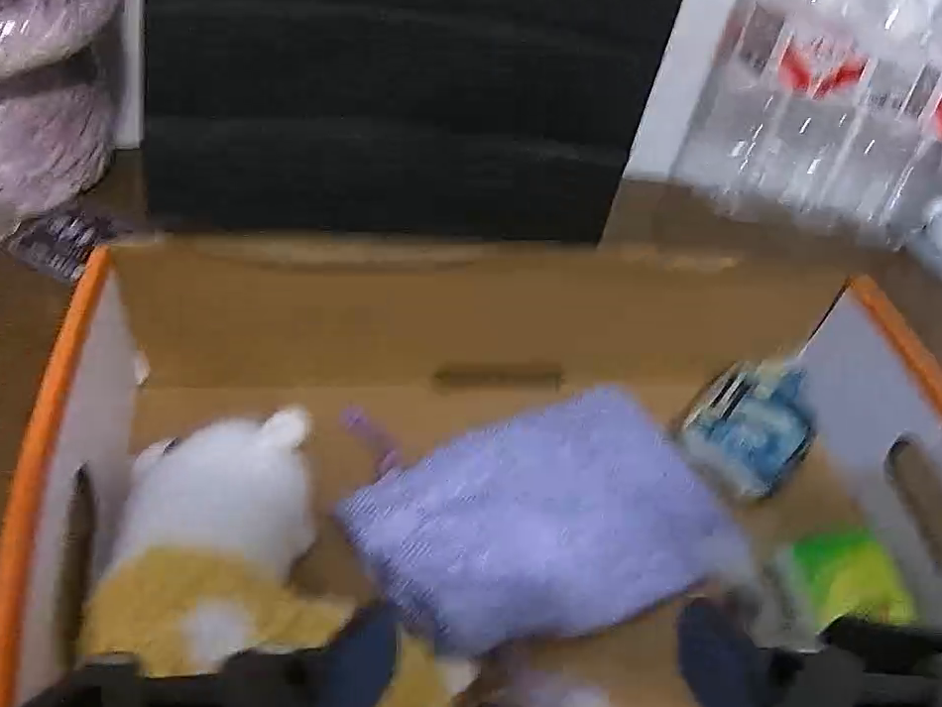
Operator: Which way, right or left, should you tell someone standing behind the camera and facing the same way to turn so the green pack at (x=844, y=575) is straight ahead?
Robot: right
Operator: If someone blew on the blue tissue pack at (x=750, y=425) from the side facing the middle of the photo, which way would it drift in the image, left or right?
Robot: right
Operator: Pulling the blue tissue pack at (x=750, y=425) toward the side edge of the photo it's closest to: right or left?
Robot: right
